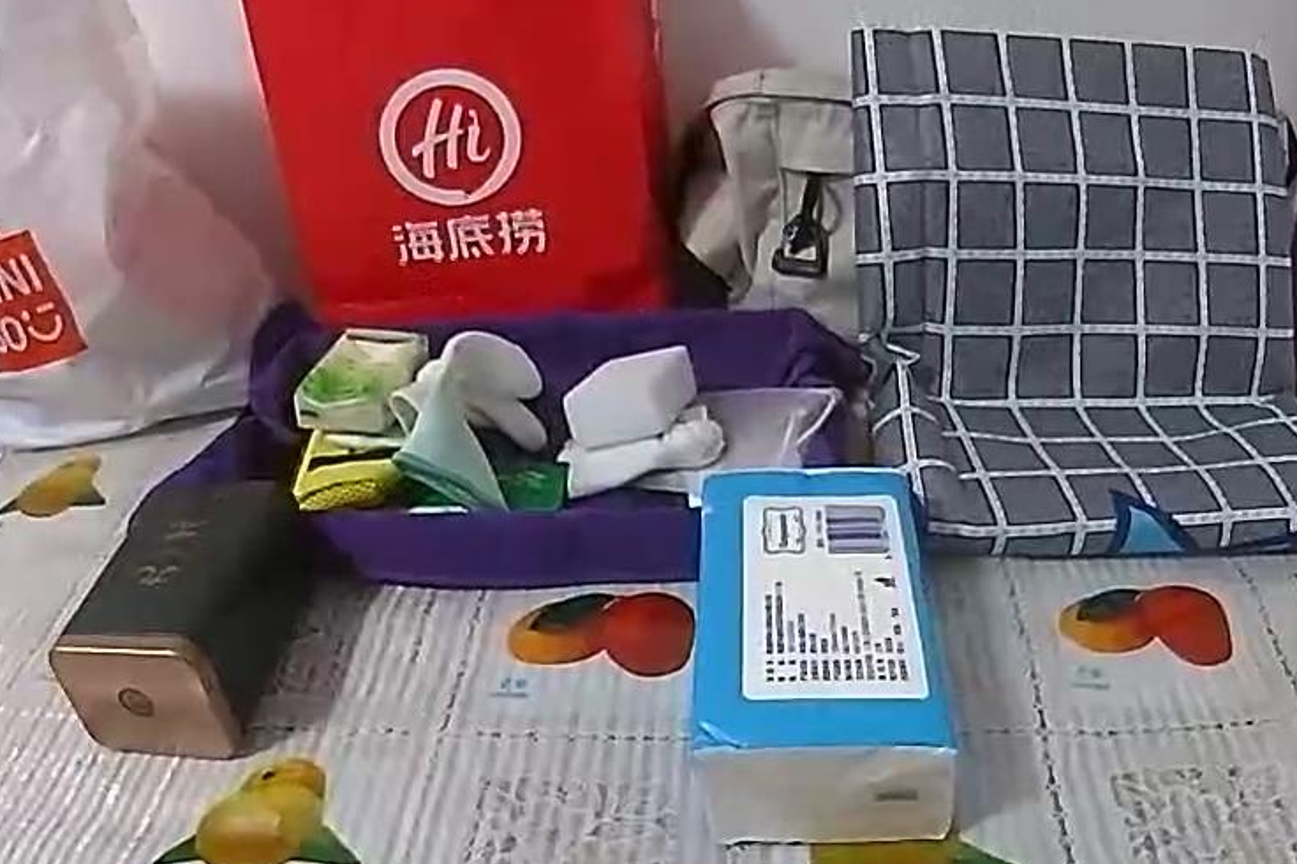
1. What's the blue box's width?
It's about 87mm across.
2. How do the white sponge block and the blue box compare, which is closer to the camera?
The blue box is closer to the camera.
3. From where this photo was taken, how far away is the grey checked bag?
Estimated at 546mm.
